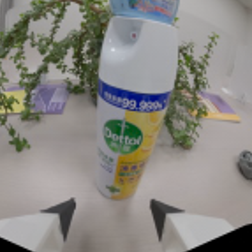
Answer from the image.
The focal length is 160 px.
Question: Quick one: the Dettol spray bottle at (131, 110) or the plant at (57, 48), which is farther out from the camera? Answer in a sentence.
Answer: That would be the plant.

Question: Determine the additional camera distance of point (138, 90) over point (16, 229). Tell me briefly.
Answer: Around 49 millimetres, I think.

Question: I want to know how far point (145, 215) is from the camera. Answer in a sentence.
Answer: The camera is 188 millimetres from point (145, 215).

Question: Which is the more faraway one, point (194, 221) or point (191, 203)? Answer in a sentence.
Answer: I'd go with point (191, 203).

Question: Give me the difference in range between point (57, 29) and point (150, 135), the first being farther. Tell me briefly.
Answer: Something like 235 millimetres.

Question: Quick check: how far is the plant at (57, 48) from the Dettol spray bottle at (131, 110)? Tell me briefly.
Answer: Best guess: 274 millimetres.

